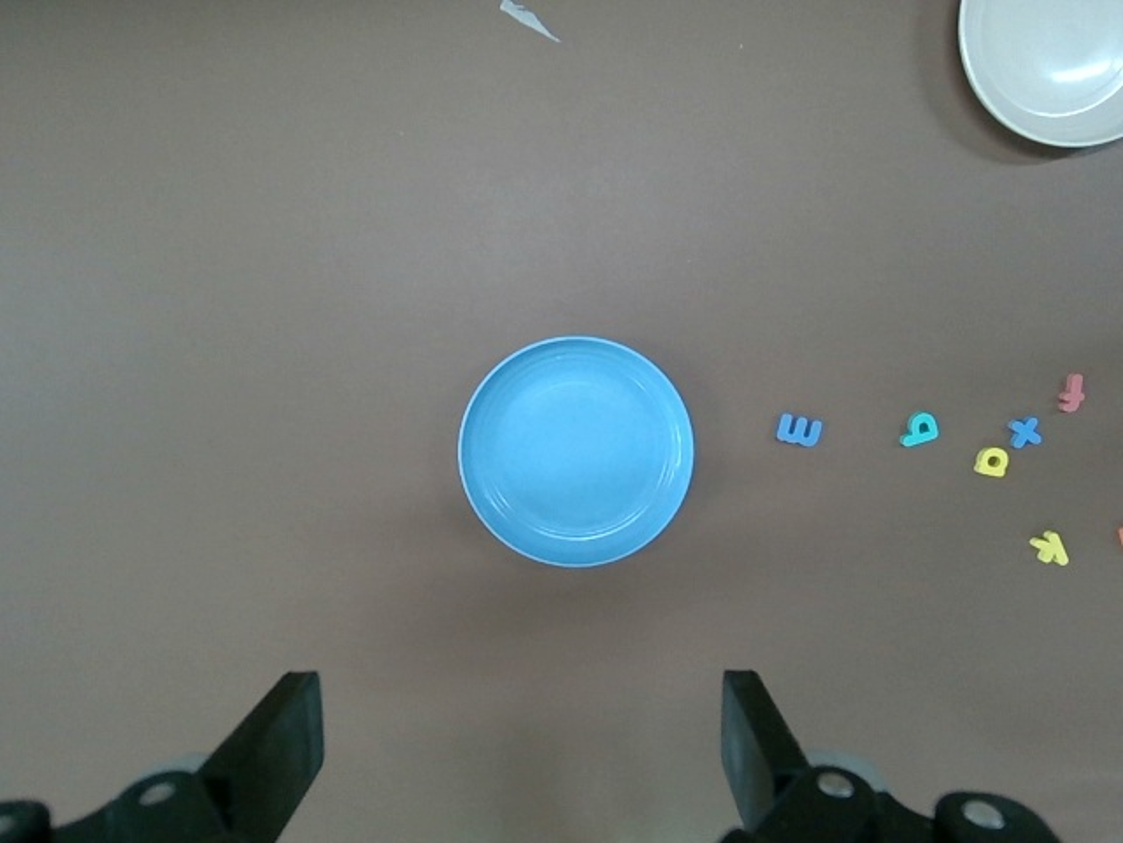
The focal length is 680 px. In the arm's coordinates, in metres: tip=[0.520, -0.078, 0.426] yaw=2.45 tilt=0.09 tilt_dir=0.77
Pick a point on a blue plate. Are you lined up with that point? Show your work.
Blue plate: at (574, 431)
Going straight down, the gripper lands at: (559, 413)
Offset right in the image ≈ 0.012 m
Offset up in the image ≈ -0.016 m
Image right, in the arm's axes = (cos(yaw), sin(yaw)) = (cos(2.45), sin(2.45)) = (-0.770, 0.638)
Image up, in the arm's axes = (-sin(yaw), cos(yaw)) = (-0.638, -0.770)
Move = offset right × image right + offset up × image up = 0.012 × (-0.770, 0.638) + (-0.016) × (-0.638, -0.770) = (0.001, 0.020) m
Target = tip + move = (0.520, -0.078) + (0.001, 0.020) = (0.521, -0.058) m
Distance to move = √(0.001² + 0.020²) = 0.02002 m
Lined up (within 0.02 m)? 0.02002 ≥ 0.02, so no
